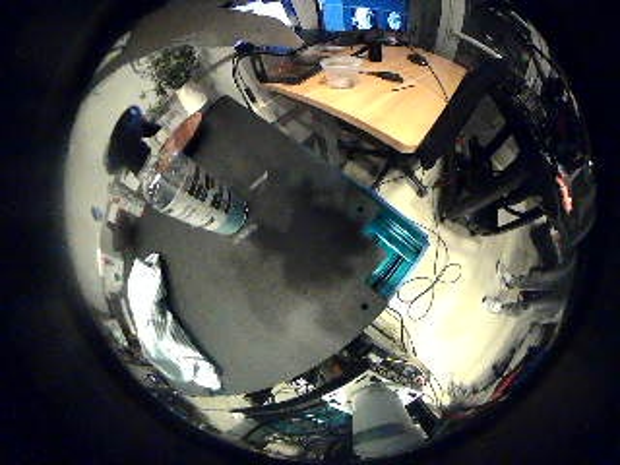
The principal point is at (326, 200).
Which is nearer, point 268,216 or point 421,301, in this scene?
point 268,216

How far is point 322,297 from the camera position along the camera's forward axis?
0.160 metres

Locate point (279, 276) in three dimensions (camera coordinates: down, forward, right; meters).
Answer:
(0.108, 0.177, -0.066)

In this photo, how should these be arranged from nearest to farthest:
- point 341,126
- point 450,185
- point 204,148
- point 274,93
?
point 204,148 → point 274,93 → point 450,185 → point 341,126

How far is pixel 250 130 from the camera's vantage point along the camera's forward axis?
31.2cm

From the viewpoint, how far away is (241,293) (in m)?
0.168

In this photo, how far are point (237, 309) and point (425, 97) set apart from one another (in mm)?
660

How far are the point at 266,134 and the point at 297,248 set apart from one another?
0.255m

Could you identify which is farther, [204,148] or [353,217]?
[204,148]

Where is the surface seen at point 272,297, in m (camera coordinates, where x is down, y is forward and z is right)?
(0.137, 0.165, -0.077)

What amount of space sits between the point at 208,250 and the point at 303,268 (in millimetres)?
179

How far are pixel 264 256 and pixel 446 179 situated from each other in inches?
54.38

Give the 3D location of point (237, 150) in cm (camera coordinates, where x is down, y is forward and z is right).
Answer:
(-10.6, 29.0, -20.9)

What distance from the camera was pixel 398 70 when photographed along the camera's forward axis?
16.88 inches

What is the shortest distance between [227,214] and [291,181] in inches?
4.38

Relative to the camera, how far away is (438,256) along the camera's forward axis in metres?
0.815

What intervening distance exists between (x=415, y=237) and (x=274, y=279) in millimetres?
213

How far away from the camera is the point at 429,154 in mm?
535

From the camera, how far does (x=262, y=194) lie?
23.2 centimetres

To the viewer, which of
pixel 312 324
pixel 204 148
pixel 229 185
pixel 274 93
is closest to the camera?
pixel 312 324

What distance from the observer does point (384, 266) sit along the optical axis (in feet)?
0.606

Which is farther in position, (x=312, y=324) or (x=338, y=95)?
(x=338, y=95)

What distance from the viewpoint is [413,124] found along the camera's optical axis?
28.0 cm
